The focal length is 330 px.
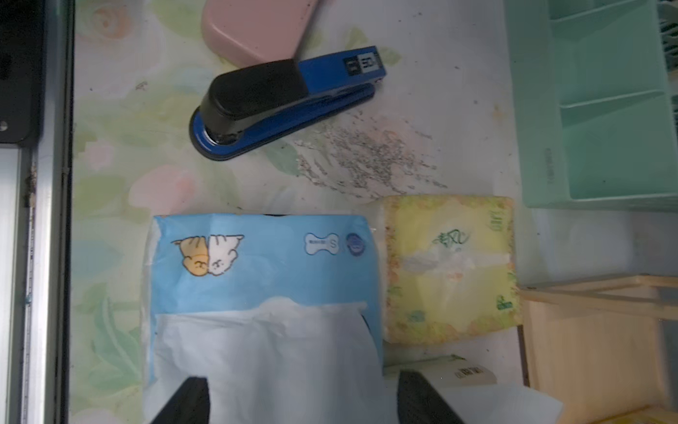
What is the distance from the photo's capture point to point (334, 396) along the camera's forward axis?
173 mm

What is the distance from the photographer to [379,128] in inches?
11.64

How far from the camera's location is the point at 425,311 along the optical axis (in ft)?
0.808

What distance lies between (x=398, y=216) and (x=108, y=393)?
21.7 cm

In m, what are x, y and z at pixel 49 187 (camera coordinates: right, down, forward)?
(-0.182, -0.014, 0.182)

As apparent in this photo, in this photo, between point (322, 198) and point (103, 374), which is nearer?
point (103, 374)

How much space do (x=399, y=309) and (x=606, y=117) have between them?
0.968ft

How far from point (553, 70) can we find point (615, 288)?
0.696 feet

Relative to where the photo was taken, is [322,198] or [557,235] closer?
[322,198]

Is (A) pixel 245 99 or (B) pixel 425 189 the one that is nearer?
(A) pixel 245 99

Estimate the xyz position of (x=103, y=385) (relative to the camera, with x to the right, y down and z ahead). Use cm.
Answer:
(-14.7, 10.1, 19.0)

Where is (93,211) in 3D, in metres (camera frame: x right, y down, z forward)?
(-0.160, 0.000, 0.194)

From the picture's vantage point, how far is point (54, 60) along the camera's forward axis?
7.30 inches

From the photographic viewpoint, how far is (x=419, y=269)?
24.6 cm

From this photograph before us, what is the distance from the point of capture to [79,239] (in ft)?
0.621

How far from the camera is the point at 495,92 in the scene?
1.202ft

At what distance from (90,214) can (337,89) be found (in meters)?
0.183

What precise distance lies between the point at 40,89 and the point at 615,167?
0.493 meters

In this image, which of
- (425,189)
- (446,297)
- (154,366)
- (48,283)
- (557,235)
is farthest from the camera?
(557,235)

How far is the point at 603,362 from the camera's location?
350mm

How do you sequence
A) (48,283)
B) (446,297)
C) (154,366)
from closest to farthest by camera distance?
(154,366) < (48,283) < (446,297)

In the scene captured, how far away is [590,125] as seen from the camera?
0.367m

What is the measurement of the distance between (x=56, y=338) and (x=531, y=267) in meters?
0.403
